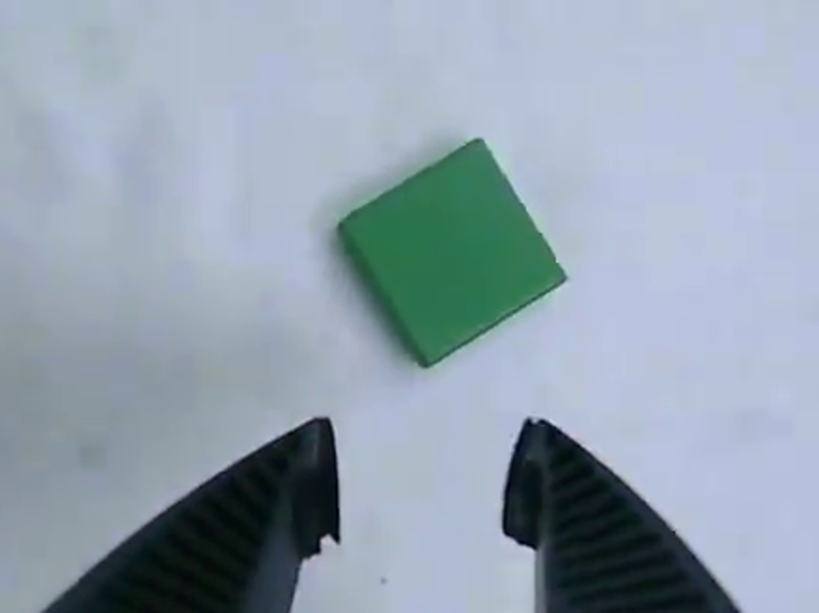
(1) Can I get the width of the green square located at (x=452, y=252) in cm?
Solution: I'd put it at 3.6 cm.
